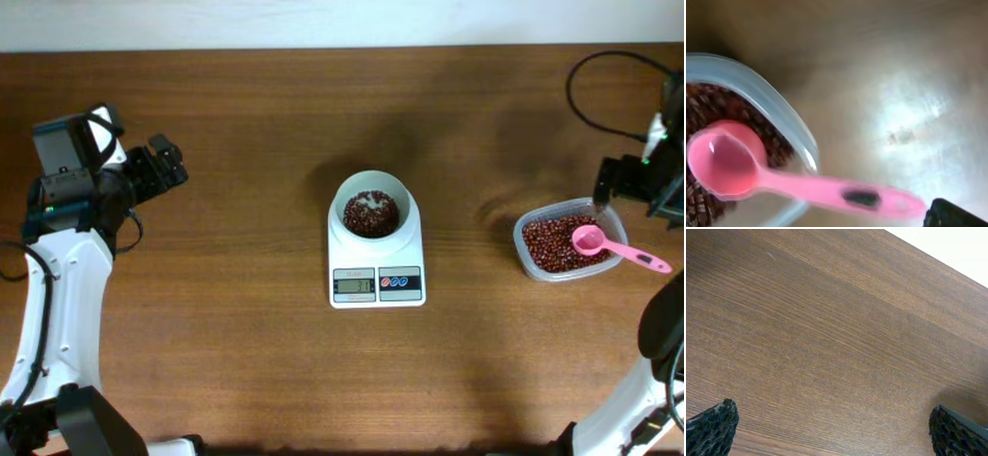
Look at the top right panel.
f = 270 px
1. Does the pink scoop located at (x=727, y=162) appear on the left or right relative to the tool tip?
left
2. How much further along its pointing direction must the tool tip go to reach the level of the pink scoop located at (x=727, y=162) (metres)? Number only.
0.068
